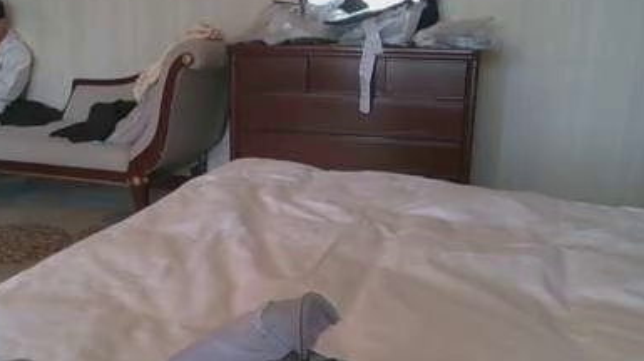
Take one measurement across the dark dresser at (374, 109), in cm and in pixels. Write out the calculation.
Physical size ≈ 113.7 cm
Edge pixels: (232, 98), (472, 117)
Size in pixels = √((472 − 232)² + (117 − 98)²) = 241 px
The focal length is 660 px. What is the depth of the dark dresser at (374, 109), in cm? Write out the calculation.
Distance from the camera = focal length × physical size / size in pixels = 660 × 113.7 / 241 = 311.4 cm
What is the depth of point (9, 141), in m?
3.482
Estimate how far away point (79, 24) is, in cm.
397.3
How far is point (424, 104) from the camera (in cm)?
293.7
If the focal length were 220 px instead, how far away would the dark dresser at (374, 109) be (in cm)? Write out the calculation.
Distance from the camera = focal length × physical size / size in pixels = 220 × 113.7 / 241 = 103.8 cm
